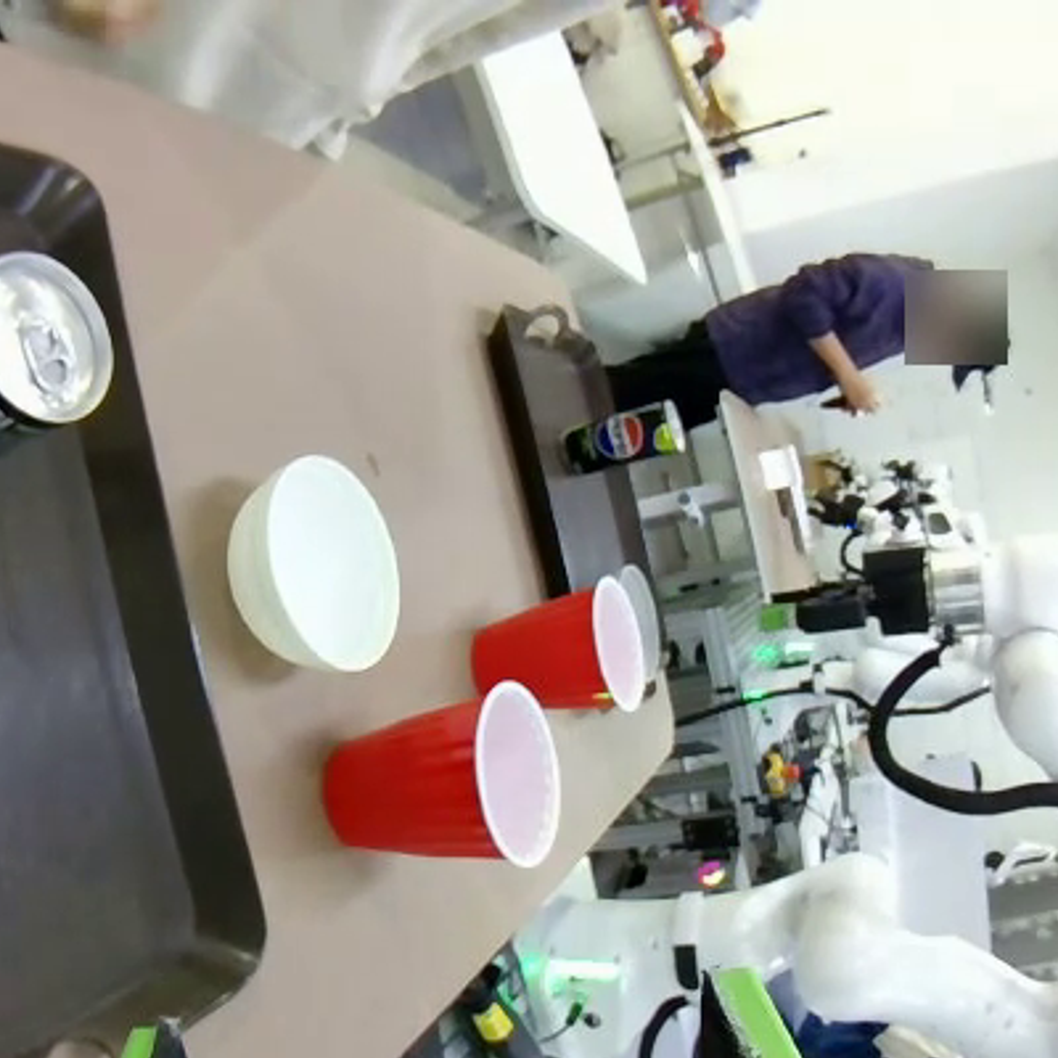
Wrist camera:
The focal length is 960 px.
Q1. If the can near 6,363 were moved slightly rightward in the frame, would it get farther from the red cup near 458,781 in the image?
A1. no

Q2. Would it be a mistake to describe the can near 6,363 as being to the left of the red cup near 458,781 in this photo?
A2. no

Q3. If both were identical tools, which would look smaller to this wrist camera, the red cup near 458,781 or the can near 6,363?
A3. the red cup

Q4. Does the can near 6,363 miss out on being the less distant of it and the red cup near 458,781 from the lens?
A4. no

